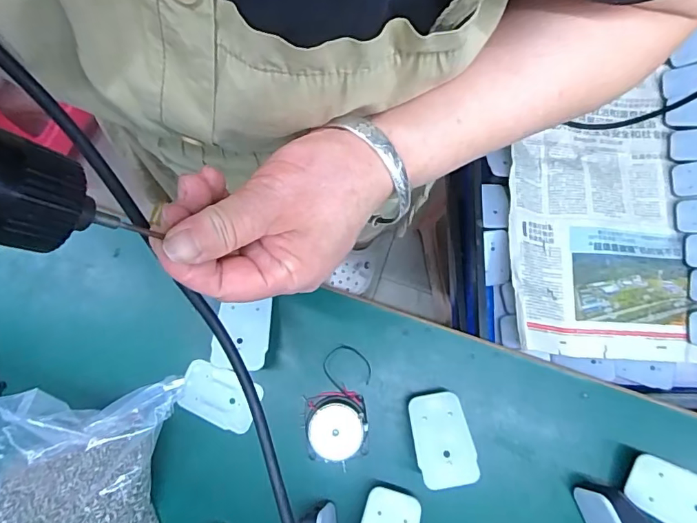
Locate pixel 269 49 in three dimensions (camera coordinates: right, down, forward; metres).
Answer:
(-0.030, -0.082, 0.183)

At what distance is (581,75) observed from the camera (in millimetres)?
240

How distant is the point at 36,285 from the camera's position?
44.4 centimetres

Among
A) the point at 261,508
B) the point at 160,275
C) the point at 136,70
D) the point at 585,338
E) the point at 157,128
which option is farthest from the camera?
the point at 585,338

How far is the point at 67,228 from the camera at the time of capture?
0.15 meters

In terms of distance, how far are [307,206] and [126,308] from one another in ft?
1.00

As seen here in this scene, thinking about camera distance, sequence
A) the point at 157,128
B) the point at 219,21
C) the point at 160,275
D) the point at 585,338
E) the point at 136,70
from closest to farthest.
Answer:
the point at 219,21, the point at 136,70, the point at 157,128, the point at 160,275, the point at 585,338

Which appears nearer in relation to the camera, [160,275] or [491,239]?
[160,275]

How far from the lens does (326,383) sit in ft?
1.36

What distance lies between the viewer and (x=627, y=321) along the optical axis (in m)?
0.58

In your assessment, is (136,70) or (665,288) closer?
(136,70)

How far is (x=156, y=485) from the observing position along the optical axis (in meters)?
0.41

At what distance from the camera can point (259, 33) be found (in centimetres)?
17.8

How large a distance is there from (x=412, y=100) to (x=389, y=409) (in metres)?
0.28

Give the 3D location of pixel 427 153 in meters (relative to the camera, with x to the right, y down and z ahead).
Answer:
(0.037, -0.051, 0.224)

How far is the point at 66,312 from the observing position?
440 millimetres

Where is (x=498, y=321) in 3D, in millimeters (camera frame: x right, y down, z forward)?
(193, 77, 613)

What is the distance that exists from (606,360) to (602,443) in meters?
0.20

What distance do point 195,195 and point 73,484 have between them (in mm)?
277

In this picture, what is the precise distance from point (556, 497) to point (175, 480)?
0.32 meters

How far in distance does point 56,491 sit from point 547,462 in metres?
0.39

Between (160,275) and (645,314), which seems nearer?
(160,275)

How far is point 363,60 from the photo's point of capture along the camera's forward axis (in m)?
0.19
